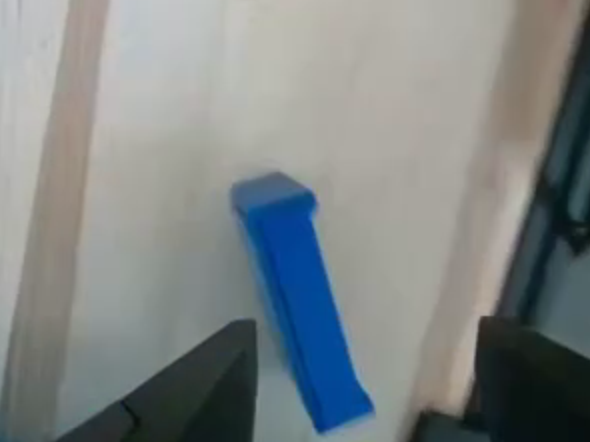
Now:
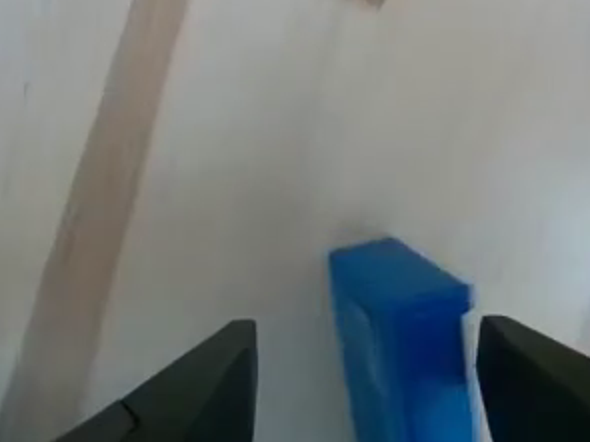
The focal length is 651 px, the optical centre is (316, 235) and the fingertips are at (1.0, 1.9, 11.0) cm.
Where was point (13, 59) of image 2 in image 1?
out of view
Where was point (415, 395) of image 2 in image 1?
[293, 274]
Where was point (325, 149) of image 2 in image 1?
[226, 109]
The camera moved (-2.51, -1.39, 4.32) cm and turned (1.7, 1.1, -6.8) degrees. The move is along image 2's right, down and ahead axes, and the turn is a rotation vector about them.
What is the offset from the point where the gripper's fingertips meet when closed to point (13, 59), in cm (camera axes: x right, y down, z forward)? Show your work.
Same point in image 1: out of view, so can't triangulate
Depth ~ 11.2 cm
Right of the camera = (x - centre x) * depth / focal length = (13 - 316) * 11.2 / 651 = -5.2 cm
Down from the camera = (y - centre y) * depth / focal length = (59 - 235) * 11.2 / 651 = -3.0 cm
Offset = (right, down, depth) - fingertips = (-5.2, -3.0, 11.2) - (1.0, 1.9, 11.0) = (-6.2, -4.9, 0.2) cm
Between the fingers? no
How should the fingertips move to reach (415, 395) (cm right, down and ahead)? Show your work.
Same point in image 1: (293, 274)
Lens distortion: small
With the camera's turn undone = (293, 274) rotated by (-1.7, -1.1, 6.8) degrees = (275, 290)
Disparity in x = 275 - 415 = -140 px
Pixels from centre = 275 - 316 = -41 px
Depth = (focal length * move right - pixels from centre * move ahead) / disparity = (651 * (-2.51) - (-41) * 4.32) / (-140) = (-1634.01 - (-177.12)) / (-140) = -1456.89 / (-140) = 10.4 cm
Right of the camera = (x - centre x) * depth / focal length = (415 - 316) * 10.4 / 651 = 1.6 cm
Down from the camera = (y - centre y) * depth / focal length = (395 - 235) * 10.4 / 651 = 2.6 cm
Offset = (right, down, depth) - fingertips = (1.6, 2.6, 10.4) - (1.0, 1.9, 11.0) = (0.6, 0.7, -0.6) cm
Between the fingers? yes
